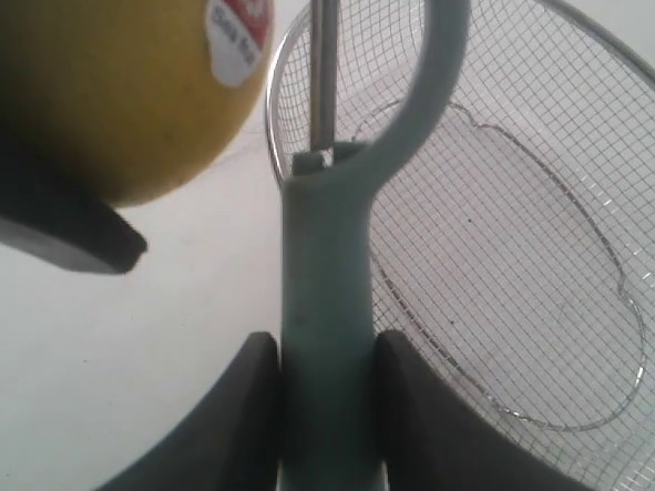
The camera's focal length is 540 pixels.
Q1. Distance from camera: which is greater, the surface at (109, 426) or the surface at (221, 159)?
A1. The surface at (221, 159) sits farther back.

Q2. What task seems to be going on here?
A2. A gripper is holding a tool close to a yellow, fruit-like object, perhaps to peel it.

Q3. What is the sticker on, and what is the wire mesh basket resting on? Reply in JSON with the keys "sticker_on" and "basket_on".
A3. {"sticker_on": "rounded yellow object", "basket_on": "pale surface"}

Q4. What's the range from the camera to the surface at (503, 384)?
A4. Roughly 301 millimetres.

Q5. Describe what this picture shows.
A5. Dark gripper fingers hold a teal-handled tool above a pale surface, with a round wire mesh basket behind it and a rounded yellow object with a sticker at the upper left.

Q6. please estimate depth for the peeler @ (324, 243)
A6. Looks like 104 millimetres.

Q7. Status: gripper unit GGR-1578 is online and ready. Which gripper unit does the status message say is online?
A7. The gripper unit that is online is GGR-1578.

